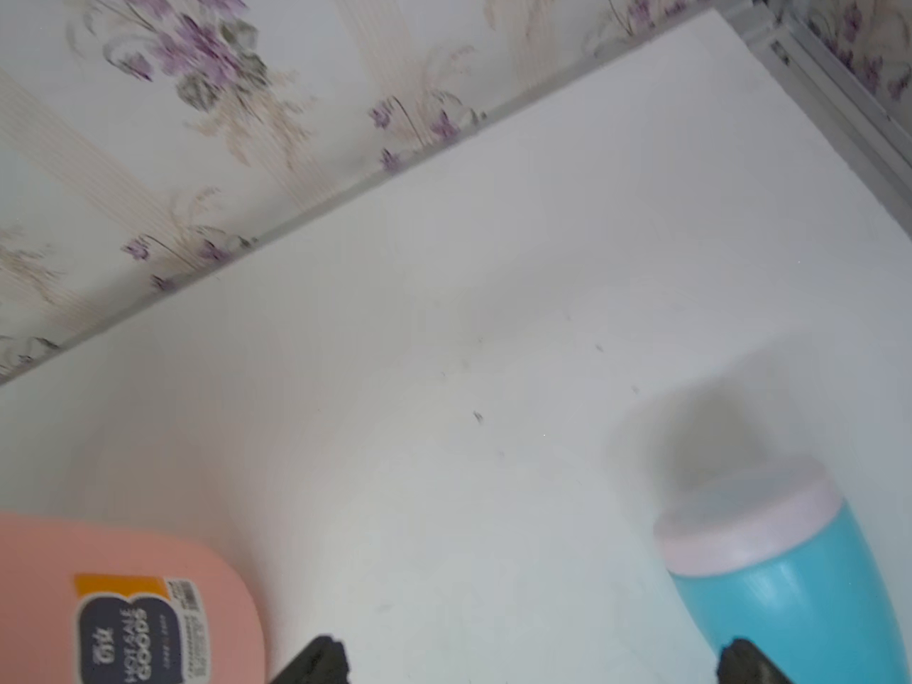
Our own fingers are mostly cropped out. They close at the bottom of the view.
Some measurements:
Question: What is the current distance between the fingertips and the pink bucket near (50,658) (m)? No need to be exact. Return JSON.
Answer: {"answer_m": 0.19}

